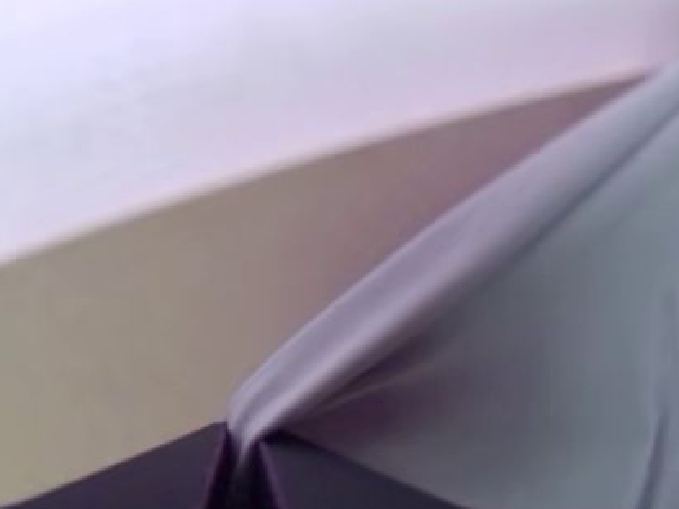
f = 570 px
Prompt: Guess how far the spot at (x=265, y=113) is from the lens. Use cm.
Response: Around 48.3 centimeters

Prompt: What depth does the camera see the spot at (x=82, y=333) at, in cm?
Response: Around 35.4 centimeters

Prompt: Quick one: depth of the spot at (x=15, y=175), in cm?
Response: Around 38.0 centimeters

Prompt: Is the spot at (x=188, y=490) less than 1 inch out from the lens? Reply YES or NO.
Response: NO

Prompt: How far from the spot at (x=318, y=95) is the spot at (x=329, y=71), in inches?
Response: Around 1.0 inches

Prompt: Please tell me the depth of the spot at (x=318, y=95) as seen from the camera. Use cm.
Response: Around 50.1 centimeters

